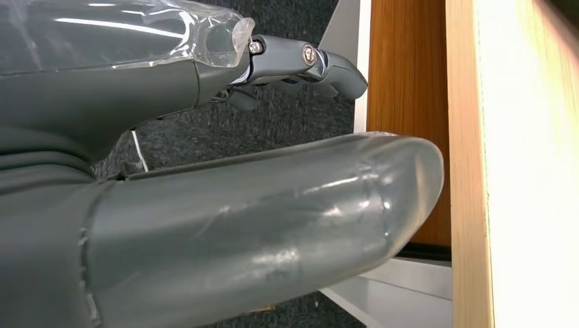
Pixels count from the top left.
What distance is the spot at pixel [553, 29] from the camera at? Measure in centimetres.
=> 17.3 cm
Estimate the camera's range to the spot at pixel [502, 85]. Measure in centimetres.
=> 13.6 cm
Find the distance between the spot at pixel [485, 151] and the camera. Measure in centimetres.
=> 12.0 cm
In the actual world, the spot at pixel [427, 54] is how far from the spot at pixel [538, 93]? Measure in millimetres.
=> 170 mm
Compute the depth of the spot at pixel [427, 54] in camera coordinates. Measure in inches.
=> 11.9 in
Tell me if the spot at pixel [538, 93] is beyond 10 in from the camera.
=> nope
